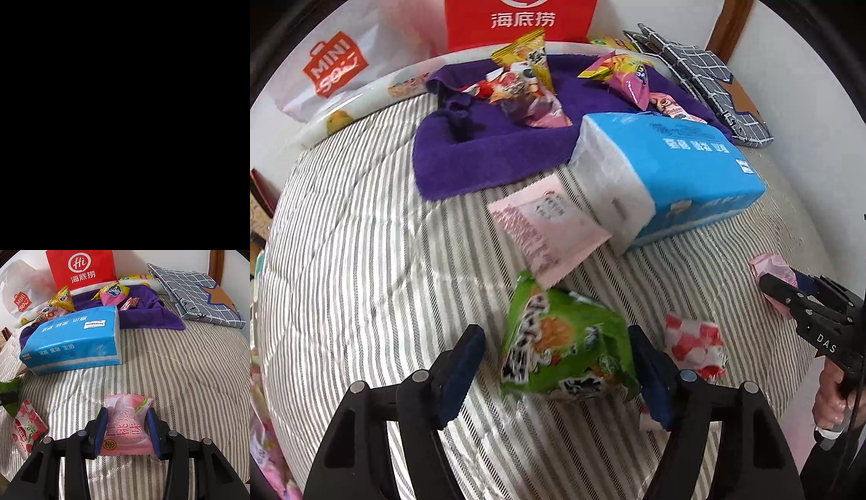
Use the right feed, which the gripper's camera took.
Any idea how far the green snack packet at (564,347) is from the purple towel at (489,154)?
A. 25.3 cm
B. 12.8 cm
B.
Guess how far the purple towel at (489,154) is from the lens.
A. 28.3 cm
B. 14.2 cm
B.
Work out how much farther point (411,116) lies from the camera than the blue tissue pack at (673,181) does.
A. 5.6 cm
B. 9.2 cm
B.
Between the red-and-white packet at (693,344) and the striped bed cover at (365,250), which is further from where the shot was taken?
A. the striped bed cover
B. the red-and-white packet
A.
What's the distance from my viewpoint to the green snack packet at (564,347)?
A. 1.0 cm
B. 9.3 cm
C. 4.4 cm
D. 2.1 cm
B.
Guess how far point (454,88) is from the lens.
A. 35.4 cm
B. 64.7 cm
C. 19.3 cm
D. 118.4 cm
C.
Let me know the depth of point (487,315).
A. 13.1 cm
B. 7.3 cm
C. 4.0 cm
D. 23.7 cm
A.
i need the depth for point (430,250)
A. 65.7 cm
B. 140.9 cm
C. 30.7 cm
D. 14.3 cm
D.
